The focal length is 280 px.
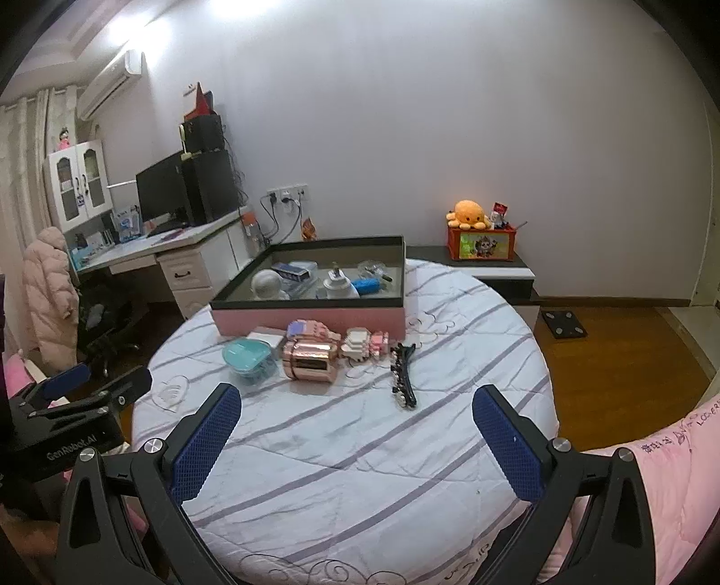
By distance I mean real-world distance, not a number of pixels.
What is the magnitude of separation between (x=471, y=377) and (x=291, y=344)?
7.75 inches

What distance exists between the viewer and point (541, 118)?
946 millimetres

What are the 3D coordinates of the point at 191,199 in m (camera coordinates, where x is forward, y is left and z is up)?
(1.150, 0.820, 0.548)

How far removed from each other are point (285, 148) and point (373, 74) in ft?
2.02

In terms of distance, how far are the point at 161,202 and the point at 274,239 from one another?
817 mm

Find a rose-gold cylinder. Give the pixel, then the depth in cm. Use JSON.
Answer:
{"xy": [312, 362], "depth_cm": 28.2}

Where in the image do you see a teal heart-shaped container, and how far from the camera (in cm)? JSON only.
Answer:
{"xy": [249, 357], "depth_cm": 30.3}

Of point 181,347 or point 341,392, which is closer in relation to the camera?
point 341,392

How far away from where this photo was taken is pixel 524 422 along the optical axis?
0.07m

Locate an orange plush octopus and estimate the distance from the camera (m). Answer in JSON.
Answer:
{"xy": [468, 213], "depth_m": 1.142}

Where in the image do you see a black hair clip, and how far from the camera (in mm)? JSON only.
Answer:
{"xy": [402, 375], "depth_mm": 277}

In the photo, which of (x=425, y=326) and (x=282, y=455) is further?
(x=425, y=326)

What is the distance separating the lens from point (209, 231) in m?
1.13

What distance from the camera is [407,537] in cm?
14.6

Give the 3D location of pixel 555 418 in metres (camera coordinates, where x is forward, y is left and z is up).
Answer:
(0.216, -0.209, -0.115)

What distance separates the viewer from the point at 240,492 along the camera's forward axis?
0.18 metres

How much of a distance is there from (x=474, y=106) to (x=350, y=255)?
118.5 cm

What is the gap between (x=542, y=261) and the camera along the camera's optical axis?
1.37 m

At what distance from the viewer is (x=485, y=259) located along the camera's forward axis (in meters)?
1.23

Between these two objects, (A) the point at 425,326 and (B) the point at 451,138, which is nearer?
(A) the point at 425,326

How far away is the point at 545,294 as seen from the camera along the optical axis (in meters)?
1.47
